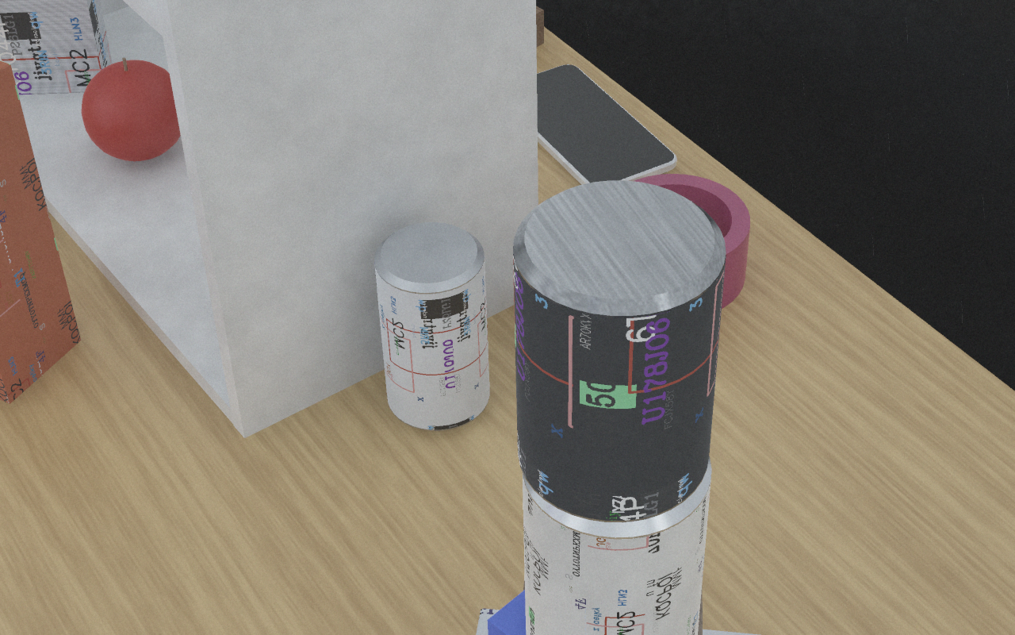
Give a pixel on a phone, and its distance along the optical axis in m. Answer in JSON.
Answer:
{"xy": [594, 131], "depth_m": 1.285}

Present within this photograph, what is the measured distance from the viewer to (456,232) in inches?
39.82

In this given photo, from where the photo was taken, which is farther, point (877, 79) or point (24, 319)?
point (877, 79)

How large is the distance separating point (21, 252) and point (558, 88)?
47.0 cm

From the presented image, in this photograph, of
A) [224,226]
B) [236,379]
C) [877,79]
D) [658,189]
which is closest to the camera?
[658,189]

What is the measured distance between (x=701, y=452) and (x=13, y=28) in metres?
0.853

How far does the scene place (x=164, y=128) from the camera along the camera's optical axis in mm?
1224

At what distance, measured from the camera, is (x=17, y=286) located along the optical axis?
3.451 feet

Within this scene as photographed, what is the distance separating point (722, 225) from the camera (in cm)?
116.1

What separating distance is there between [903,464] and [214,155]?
45.6 centimetres

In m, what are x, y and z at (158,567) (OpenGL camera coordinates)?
(-0.204, -0.146, -0.976)

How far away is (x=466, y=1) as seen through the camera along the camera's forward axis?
3.185ft

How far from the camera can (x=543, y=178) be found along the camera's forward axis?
1255mm

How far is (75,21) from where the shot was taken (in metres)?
1.287

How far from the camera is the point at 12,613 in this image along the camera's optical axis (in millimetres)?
953

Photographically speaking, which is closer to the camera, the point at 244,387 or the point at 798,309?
the point at 244,387

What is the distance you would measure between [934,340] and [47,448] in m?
0.581

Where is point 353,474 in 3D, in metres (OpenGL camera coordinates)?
(-0.095, -0.097, -1.030)
